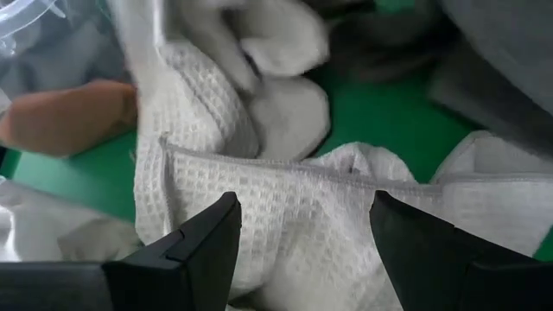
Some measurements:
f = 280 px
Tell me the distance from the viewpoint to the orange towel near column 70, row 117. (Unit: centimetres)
24.4 centimetres
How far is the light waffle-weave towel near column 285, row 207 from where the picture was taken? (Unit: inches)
5.9 inches
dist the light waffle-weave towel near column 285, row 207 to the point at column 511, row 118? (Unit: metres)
0.166 metres
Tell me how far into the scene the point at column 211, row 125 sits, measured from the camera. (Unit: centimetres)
18.2 centimetres
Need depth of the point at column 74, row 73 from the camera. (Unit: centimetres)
23.2 centimetres
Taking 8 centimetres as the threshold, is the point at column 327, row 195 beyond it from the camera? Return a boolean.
True
